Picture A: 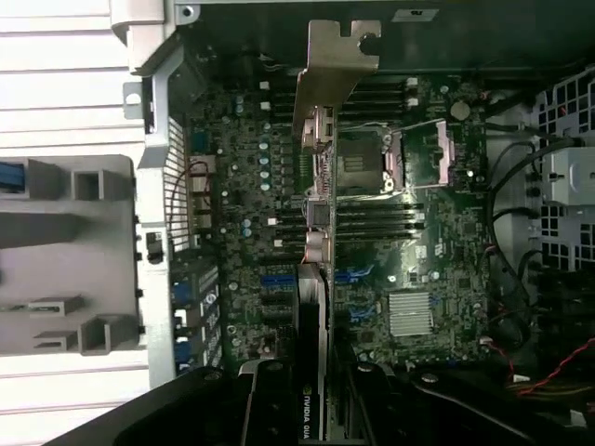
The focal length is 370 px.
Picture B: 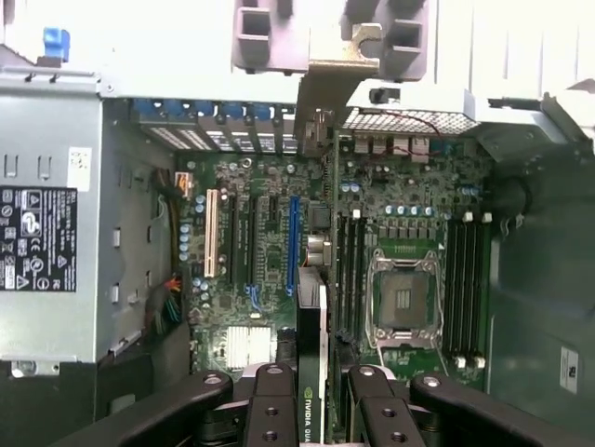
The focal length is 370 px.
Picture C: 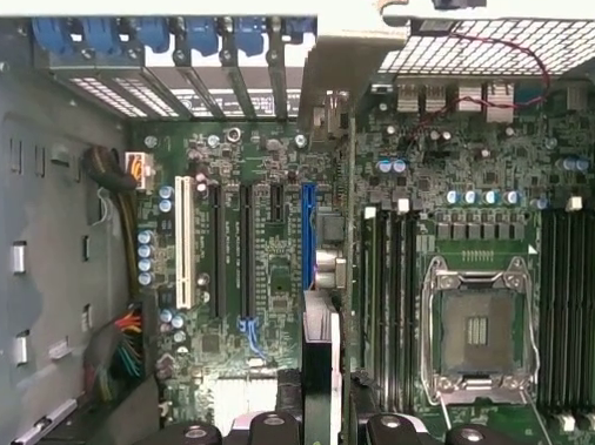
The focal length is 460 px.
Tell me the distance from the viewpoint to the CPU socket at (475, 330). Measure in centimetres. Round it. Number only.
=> 31
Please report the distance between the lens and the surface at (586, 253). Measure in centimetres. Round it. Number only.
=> 31
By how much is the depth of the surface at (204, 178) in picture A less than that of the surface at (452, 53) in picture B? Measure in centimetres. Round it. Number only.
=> 5
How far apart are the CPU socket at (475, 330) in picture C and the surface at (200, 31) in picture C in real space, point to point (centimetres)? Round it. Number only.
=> 25
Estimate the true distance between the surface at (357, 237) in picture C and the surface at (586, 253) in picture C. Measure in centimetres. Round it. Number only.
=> 16
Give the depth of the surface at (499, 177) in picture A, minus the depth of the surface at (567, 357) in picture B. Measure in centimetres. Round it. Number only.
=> 12
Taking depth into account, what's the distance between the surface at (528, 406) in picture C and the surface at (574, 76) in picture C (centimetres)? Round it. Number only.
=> 22
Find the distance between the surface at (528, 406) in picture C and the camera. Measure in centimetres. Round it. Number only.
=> 31
